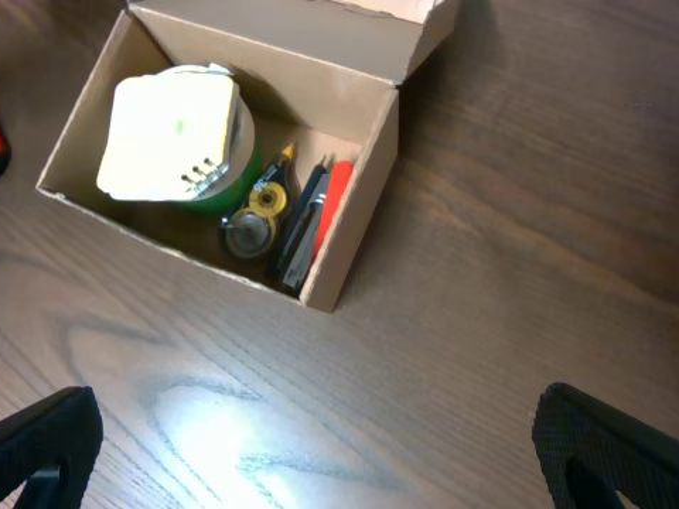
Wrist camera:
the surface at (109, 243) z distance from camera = 373 mm
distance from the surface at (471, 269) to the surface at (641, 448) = 270 mm
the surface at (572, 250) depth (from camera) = 328 mm
